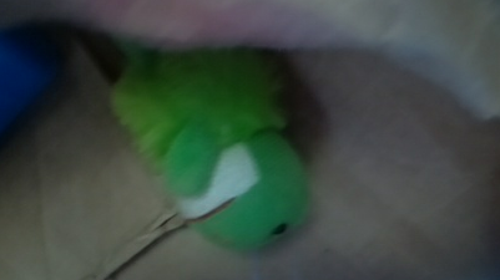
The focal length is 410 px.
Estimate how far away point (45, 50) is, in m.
0.116
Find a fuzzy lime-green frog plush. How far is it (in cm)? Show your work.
Pixel: (200, 110)
Edge pixels: (183, 53), (242, 250)
Size in pixels = √((242 − 183)² + (250 − 53)²) = 206 px
Real size ≈ 4.9 cm
Depth = focal length × real size ÷ size in pixels = 410 × 4.9 ÷ 206 = 9.8 cm
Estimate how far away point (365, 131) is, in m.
0.124
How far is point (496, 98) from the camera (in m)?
0.116
